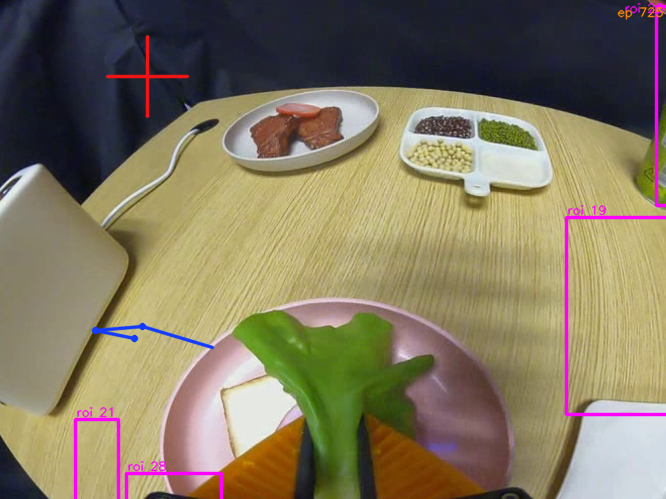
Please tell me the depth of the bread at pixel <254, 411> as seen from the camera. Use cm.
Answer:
roughly 16.5 centimetres
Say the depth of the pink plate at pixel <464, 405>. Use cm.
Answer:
roughly 15.3 centimetres
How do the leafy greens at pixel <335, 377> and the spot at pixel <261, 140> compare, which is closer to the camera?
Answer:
the leafy greens at pixel <335, 377>
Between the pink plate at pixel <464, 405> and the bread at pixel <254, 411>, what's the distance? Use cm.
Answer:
roughly 12.0 centimetres
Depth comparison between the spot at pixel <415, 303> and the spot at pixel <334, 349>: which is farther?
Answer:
the spot at pixel <415, 303>
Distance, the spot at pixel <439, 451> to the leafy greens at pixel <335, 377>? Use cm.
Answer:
roughly 7.9 centimetres
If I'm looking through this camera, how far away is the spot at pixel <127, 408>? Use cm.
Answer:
roughly 20.0 centimetres
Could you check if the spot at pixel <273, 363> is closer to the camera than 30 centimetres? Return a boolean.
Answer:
true
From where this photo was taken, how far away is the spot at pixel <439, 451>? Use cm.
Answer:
roughly 14.2 centimetres
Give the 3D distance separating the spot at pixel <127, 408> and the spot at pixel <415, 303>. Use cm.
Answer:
roughly 24.9 centimetres
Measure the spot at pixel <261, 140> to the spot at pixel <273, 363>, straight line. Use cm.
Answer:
roughly 33.8 centimetres
